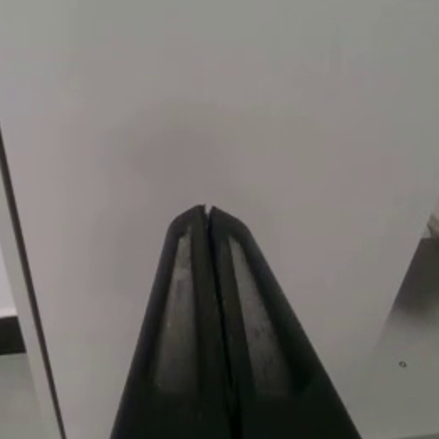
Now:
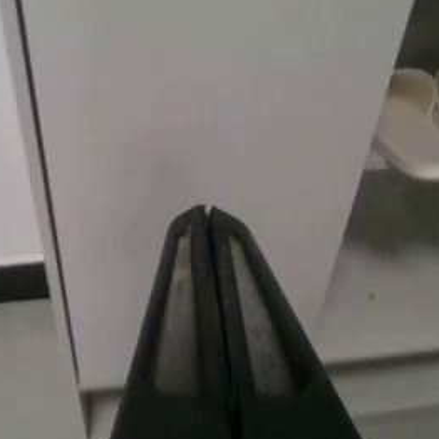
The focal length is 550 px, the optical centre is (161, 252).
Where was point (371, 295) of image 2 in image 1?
[402, 365]
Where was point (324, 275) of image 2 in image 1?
[356, 368]
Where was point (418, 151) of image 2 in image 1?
out of view
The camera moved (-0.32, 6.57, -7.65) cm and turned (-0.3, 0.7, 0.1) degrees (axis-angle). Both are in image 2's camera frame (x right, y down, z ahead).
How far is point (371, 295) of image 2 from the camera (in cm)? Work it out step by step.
Match in image 1: (402, 365)
Lens distortion: small
With the camera's turn undone = (402, 365) rotated by (0.3, -0.7, -0.1) degrees = (394, 361)
Disparity in y = 361 − 295 = 66 px
Pixels from centre = 361 − 252 = 109 px
Depth = (focal length × move down − pixels from centre × move ahead) / disparity = (550 × 6.57 − 109 × (-7.65)) / 66 = (3613.5 − (-833.85)) / 66 = 4447.35 / 66 = 67.4 cm
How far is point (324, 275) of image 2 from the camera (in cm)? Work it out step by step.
Match in image 1: (356, 368)
Lens distortion: small
With the camera's turn undone = (356, 368) rotated by (0.3, -0.7, -0.1) degrees = (348, 364)
Disparity in y = 364 − 275 = 89 px
Pixels from centre = 364 − 252 = 112 px
Depth = (focal length × move down − pixels from centre × move ahead) / disparity = (550 × 6.57 − 112 × (-7.65)) / 89 = (3613.5 − (-856.8)) / 89 = 4470.3 / 89 = 50.2 cm
